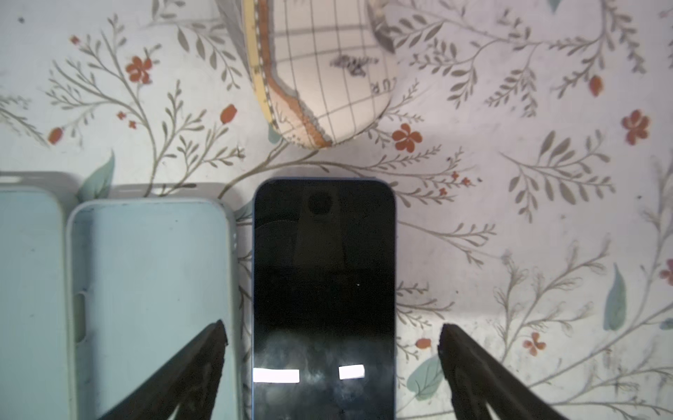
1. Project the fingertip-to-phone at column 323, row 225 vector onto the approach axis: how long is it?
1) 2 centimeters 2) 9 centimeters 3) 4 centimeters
3) 4 centimeters
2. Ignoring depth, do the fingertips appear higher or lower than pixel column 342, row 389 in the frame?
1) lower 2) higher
2) higher
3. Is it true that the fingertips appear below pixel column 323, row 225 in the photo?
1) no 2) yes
2) yes
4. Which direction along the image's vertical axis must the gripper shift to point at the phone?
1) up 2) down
1) up
